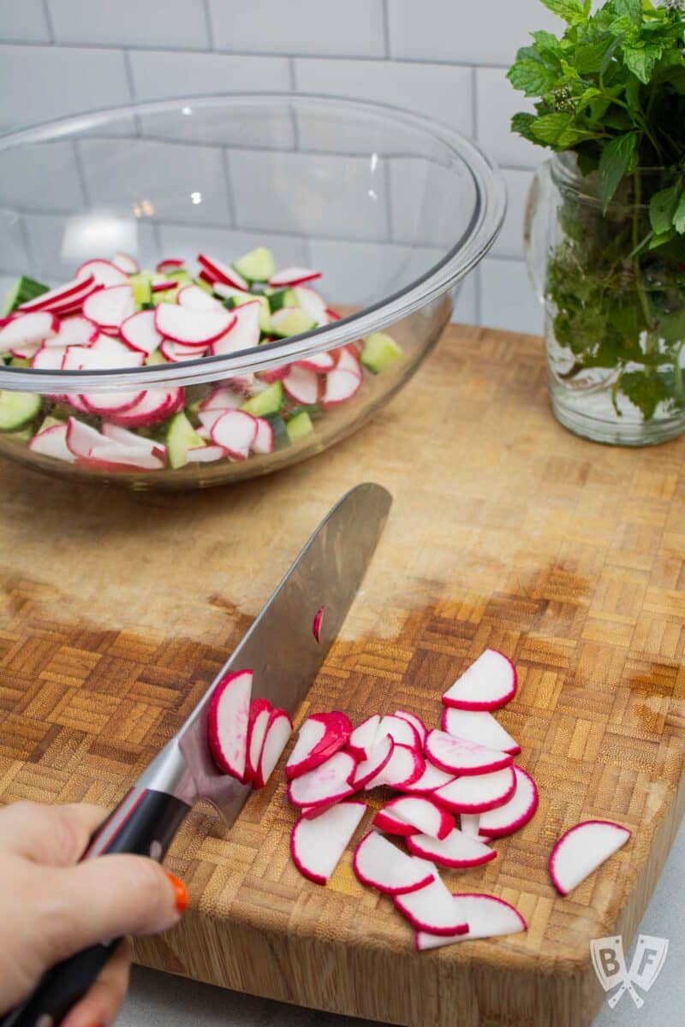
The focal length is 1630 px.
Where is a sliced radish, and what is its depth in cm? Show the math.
Position in the image: (478, 920)
Edge pixels: (416, 938), (516, 910)
Apparent size = sqrt((516 - 416)^2 + (938 - 910)^2) = 104 px
Actual size: about 3.5 cm
Distance = focal length * actual size / apparent size = 1630 * 3.5 / 104 = 54.9 cm
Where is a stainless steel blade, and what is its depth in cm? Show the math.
Position in the image: (282, 643)
Edge pixels: (181, 797), (384, 489)
Apparent size = sqrt((384 - 181)^2 + (797 - 489)^2) = 369 px
Actual size: about 14.3 cm
Distance = focal length * actual size / apparent size = 1630 * 14.3 / 369 = 63.2 cm
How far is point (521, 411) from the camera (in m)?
0.789
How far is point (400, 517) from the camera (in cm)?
72.5
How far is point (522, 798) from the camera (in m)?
0.585
